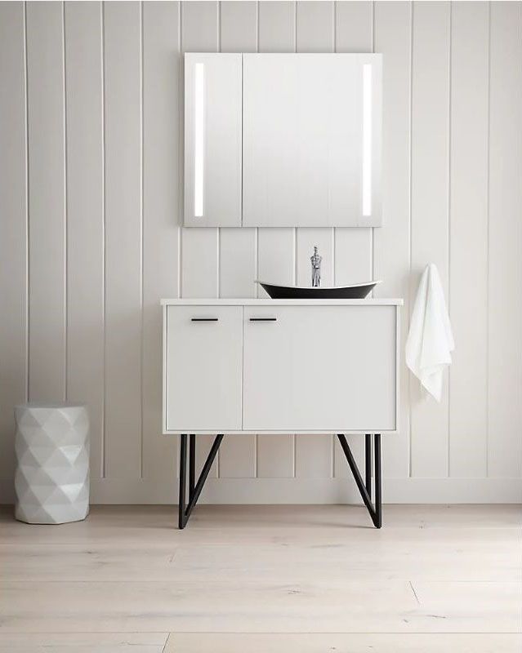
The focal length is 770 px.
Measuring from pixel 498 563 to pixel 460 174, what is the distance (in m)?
1.48

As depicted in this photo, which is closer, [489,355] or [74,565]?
[74,565]

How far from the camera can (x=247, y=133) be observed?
9.55 feet

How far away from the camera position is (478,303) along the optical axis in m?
2.97

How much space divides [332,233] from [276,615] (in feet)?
5.15

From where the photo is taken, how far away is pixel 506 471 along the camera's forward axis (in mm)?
2977

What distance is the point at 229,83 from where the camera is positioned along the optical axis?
2.90 meters

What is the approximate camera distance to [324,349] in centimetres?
255

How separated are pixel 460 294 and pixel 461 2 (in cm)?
112

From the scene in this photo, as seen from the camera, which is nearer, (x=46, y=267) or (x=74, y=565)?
(x=74, y=565)

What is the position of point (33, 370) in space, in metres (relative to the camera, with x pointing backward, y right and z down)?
(-2.96, -0.88, 0.17)

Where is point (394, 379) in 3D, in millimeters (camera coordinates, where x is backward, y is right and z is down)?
(-2557, 444, 175)

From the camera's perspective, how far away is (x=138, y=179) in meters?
2.95

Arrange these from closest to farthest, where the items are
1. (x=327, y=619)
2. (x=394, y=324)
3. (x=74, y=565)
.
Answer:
(x=327, y=619), (x=74, y=565), (x=394, y=324)

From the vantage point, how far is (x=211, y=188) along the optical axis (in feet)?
9.58

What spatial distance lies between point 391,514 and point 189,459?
757 mm

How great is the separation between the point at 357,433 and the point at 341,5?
1622 mm

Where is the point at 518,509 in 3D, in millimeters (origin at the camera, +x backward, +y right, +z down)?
(-2861, 959, 684)

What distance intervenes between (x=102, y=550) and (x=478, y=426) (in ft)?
4.94

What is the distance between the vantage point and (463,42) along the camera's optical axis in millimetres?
2941

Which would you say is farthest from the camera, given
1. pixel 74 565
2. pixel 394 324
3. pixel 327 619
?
pixel 394 324

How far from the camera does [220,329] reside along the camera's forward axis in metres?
2.54

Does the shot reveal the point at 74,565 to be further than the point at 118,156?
No
